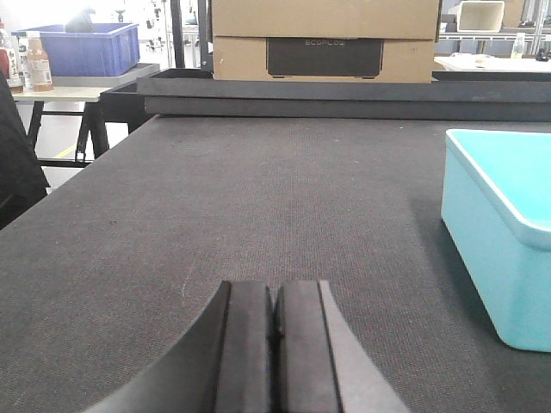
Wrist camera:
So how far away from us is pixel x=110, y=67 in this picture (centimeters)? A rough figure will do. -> It's roughly 144 cm from the lens.
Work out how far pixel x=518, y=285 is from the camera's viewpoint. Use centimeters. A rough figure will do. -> I'd estimate 30 cm.
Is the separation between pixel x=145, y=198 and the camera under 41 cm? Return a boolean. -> false
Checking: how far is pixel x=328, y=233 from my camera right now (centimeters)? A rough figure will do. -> Pixel x=328, y=233 sits about 48 cm away.
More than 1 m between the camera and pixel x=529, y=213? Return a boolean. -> false
